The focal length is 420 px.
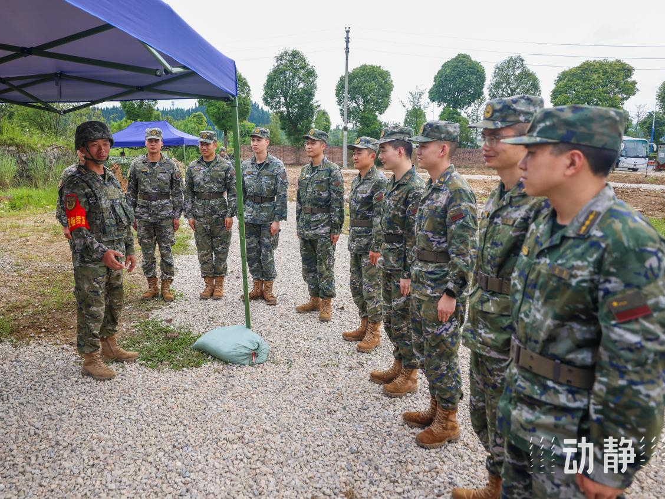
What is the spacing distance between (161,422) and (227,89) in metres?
2.80

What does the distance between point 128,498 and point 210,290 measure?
3.76 meters

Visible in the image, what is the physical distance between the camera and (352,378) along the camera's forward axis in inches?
155

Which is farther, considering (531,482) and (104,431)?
(104,431)

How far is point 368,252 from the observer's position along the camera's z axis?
4.45m

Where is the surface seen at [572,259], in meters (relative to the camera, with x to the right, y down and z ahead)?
(0.81, 0.03, 1.47)

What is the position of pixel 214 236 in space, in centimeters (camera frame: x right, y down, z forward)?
(-169, -18, 600)

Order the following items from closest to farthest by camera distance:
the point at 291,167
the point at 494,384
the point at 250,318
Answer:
the point at 494,384, the point at 250,318, the point at 291,167

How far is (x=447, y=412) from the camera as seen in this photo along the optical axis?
2970 mm

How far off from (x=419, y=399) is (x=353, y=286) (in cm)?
149

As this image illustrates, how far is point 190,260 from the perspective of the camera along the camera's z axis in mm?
8163

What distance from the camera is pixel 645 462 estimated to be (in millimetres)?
1312

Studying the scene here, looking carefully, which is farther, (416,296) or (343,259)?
(343,259)

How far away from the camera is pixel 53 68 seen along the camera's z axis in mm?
4151

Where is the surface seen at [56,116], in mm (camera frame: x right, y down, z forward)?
(-16713, -8058, 25111)

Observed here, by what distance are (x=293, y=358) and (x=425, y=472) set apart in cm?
190

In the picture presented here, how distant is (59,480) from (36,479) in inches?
5.6

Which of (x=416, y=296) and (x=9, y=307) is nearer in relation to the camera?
(x=416, y=296)

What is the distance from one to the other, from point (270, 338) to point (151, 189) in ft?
9.02

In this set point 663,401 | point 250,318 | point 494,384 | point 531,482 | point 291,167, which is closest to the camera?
point 663,401

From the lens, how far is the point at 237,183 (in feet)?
13.7

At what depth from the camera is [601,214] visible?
143cm

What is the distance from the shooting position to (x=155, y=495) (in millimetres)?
2468
